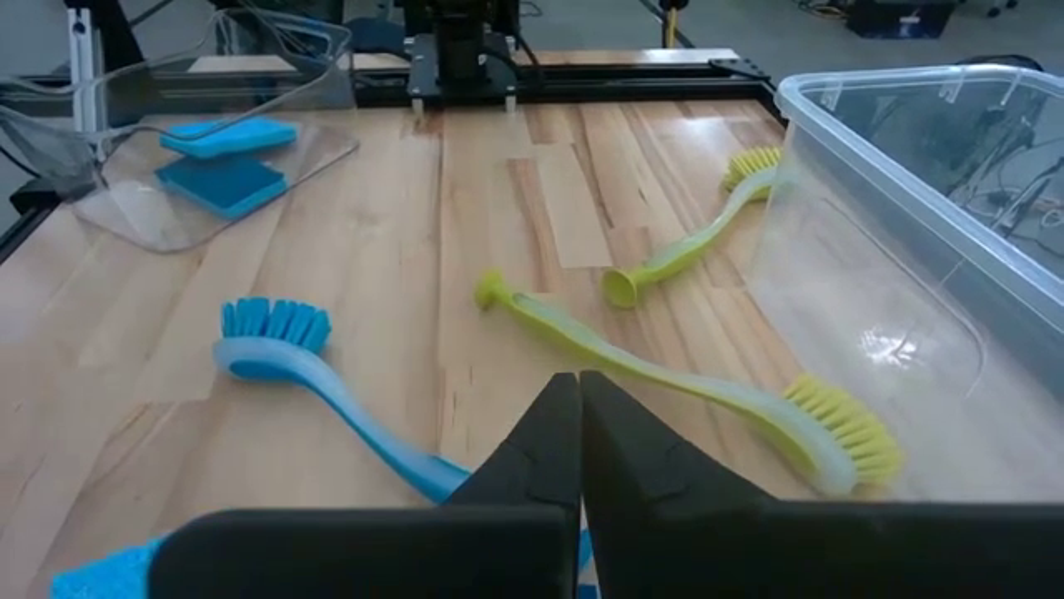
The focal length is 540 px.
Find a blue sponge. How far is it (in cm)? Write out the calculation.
Position in the image: (230, 183)
Endpoints: (165, 188), (286, 188)
Apparent size = 286 - 165 = 121 px
Real size ≈ 10.8 cm
Distance from the camera = focal length * real size / apparent size = 540 * 10.8 / 121 = 48.2 cm
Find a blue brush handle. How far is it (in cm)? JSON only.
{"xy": [260, 358], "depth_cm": 31.4}
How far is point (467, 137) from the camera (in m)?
0.577
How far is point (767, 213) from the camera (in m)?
0.369
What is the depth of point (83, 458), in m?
0.291
